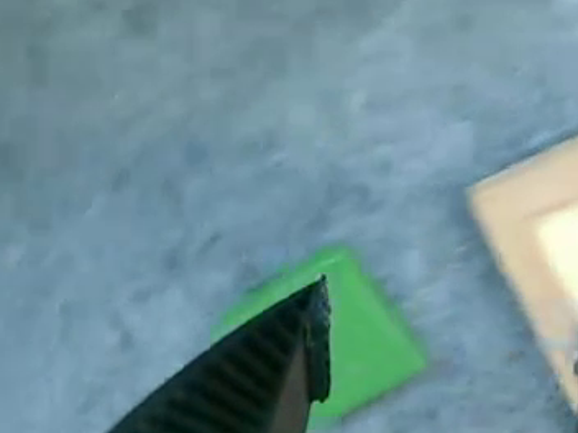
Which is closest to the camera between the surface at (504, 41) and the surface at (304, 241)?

It looks like the surface at (504, 41) is nearer.

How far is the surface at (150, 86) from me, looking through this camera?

The depth is 16.5 cm.

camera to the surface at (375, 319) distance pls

Around 16.2 cm.

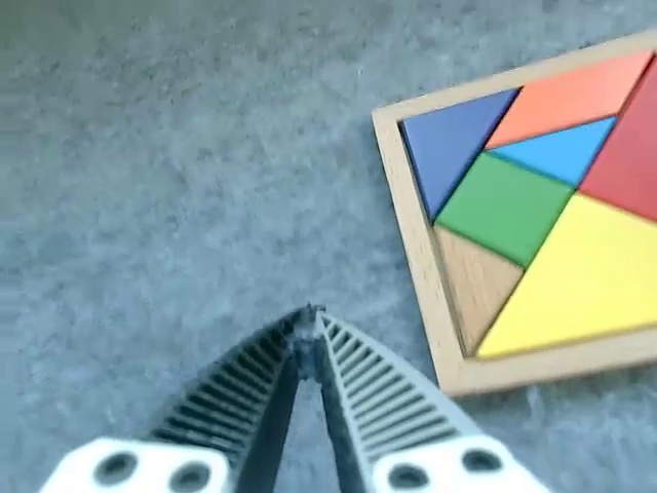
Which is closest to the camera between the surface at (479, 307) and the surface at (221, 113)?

It looks like the surface at (479, 307) is nearer.

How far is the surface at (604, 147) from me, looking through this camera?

The depth is 15.9 cm.

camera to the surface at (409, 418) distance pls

Around 8.5 cm.

